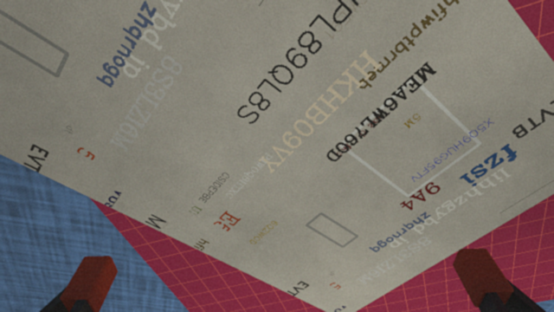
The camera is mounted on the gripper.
What's the straight distance from point (379, 255) over to point (412, 263) (m)?
=> 0.03 m.
Work out how far point (542, 120) is from the camera's viewpoint. Report lengths in m.
=> 0.17 m.
Estimate depth: point (480, 34). Report lengths in m.
=> 0.14 m.
How far away does point (82, 203) sit from the point where this was shot (m)?
=> 0.20 m.
depth from camera for point (412, 263)
Report lengths in m.
=> 0.23 m.
distance camera point (379, 255)
Report lengths in m.
=> 0.23 m.
